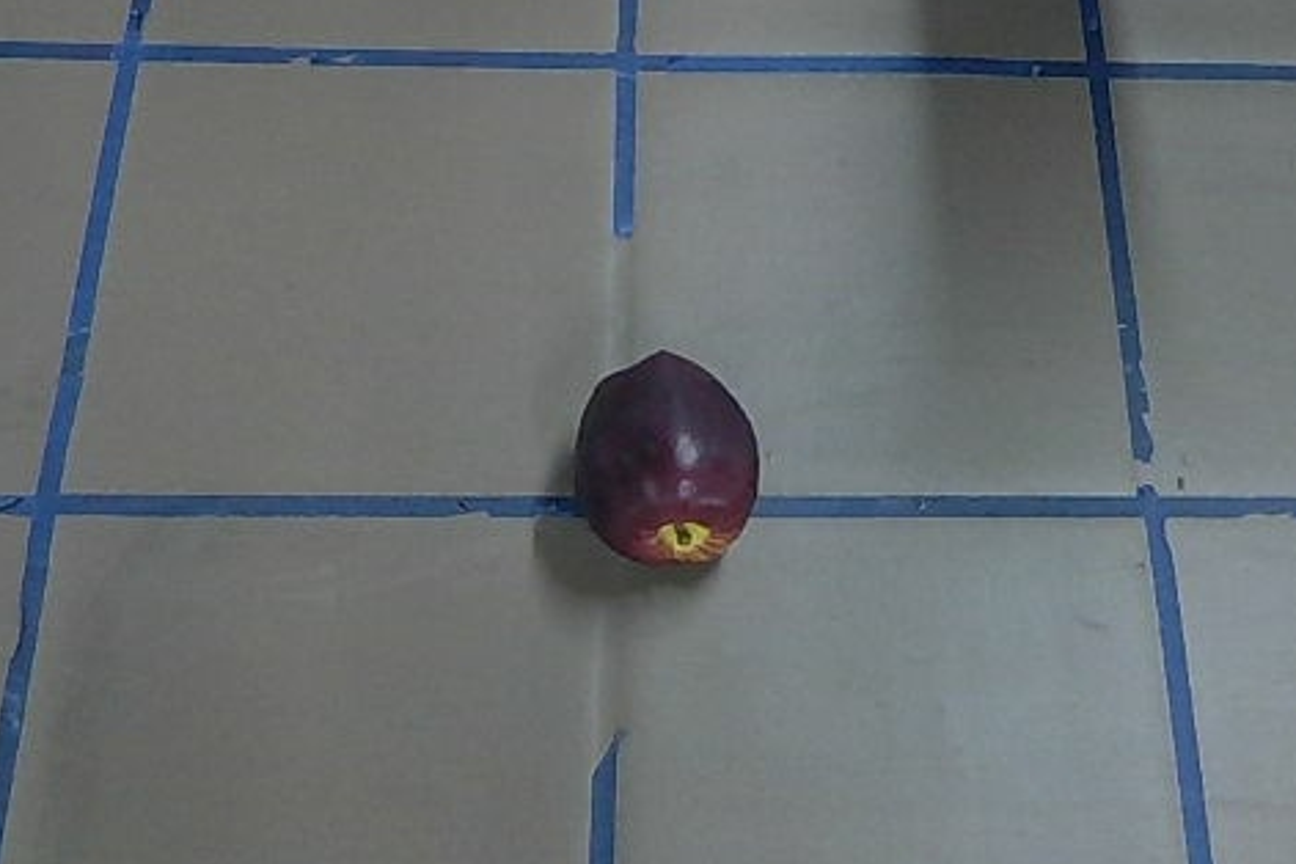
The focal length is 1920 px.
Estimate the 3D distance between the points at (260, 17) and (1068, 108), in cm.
41.4
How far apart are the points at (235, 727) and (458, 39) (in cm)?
35.6
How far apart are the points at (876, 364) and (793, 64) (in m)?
0.173
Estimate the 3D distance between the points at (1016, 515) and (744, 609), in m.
0.130
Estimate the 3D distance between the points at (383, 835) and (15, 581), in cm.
19.8
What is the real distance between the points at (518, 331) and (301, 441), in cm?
11.0
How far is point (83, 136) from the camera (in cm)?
93.8
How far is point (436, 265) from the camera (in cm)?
90.9
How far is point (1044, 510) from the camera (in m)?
0.862
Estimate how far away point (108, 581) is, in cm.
82.7
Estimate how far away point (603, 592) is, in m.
0.833
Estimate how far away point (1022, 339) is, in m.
0.905
